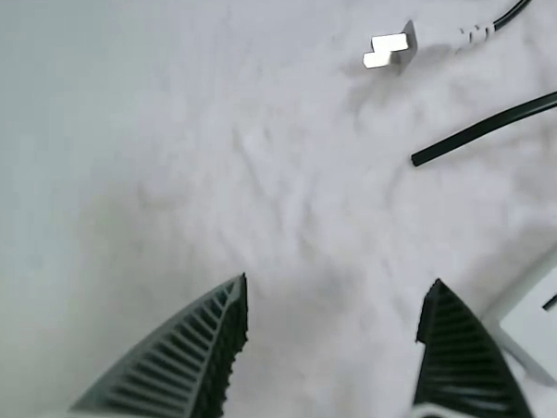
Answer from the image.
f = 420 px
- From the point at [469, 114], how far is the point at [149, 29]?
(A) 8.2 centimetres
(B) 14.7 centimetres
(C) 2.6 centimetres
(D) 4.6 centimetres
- (B)
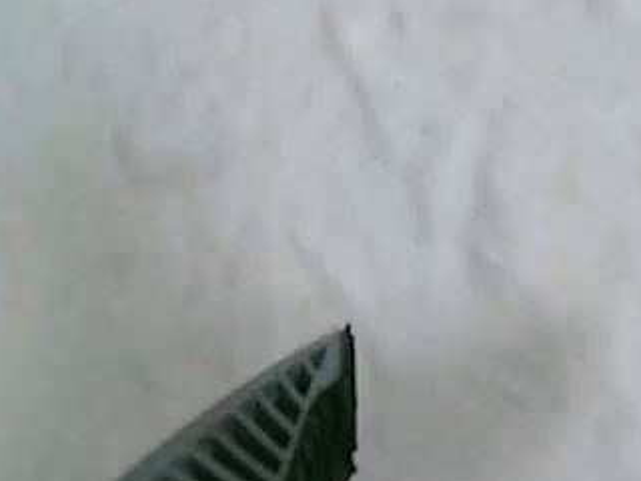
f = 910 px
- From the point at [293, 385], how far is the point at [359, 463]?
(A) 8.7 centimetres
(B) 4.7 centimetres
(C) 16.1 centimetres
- (B)
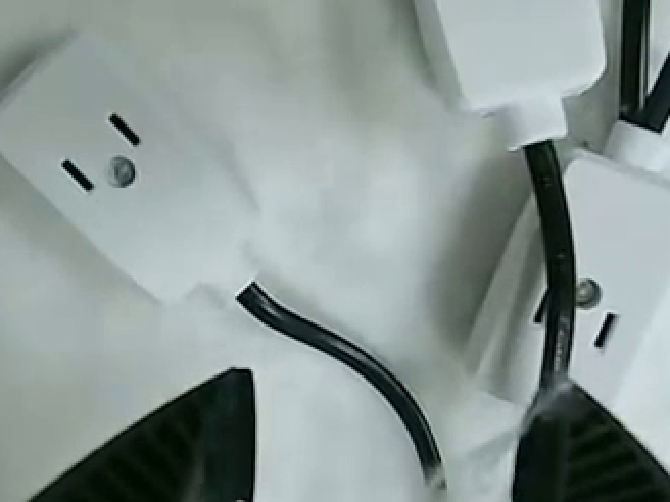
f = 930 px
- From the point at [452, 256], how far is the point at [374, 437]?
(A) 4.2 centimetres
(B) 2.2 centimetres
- (A)
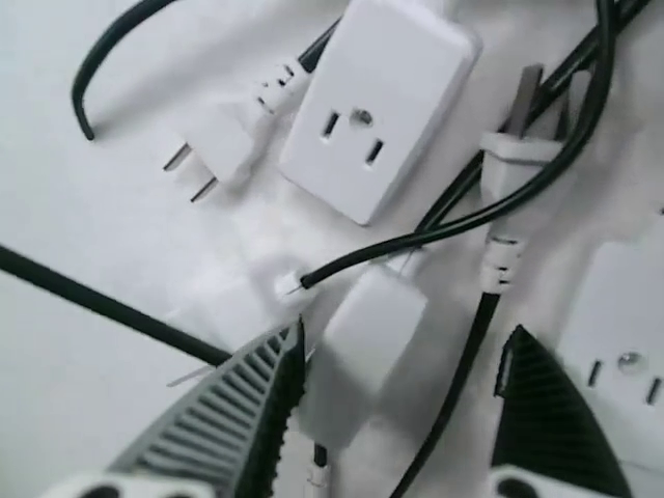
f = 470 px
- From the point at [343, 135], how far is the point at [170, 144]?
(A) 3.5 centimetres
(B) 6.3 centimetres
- (B)
